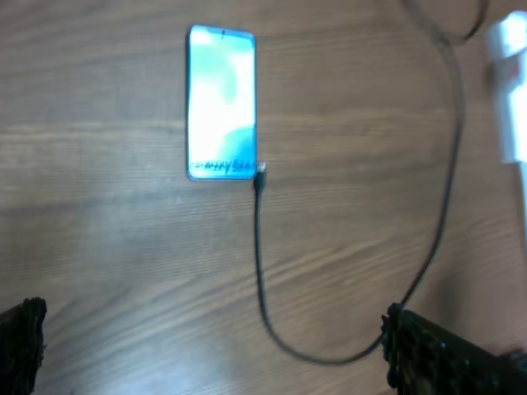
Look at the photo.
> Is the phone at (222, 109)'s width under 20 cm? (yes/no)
yes
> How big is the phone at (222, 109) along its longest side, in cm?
approx. 16.0 cm
